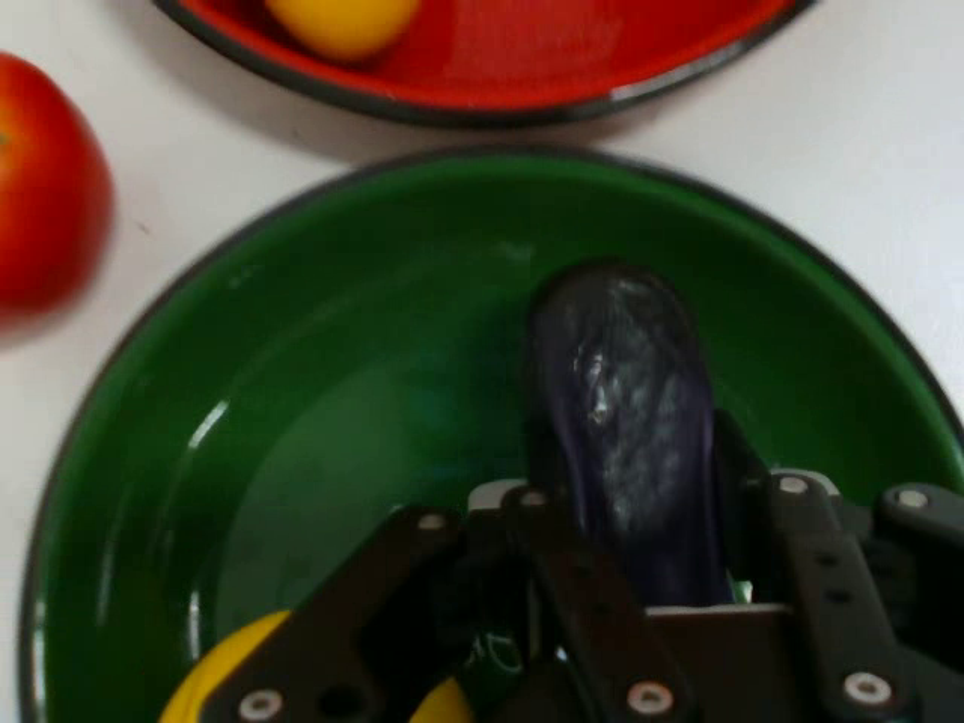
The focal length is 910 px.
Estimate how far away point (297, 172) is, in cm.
25.6
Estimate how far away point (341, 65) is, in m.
0.241
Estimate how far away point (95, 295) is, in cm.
25.1
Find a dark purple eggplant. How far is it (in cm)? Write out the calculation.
Location: (625, 420)
Edge pixels: (560, 448), (712, 427)
Size in the image = √((712 - 560)² + (448 - 427)²) = 153 px
True size ≈ 3.1 cm
Distance = focal length × true size / size in the image = 910 × 3.1 / 153 = 18.4 cm
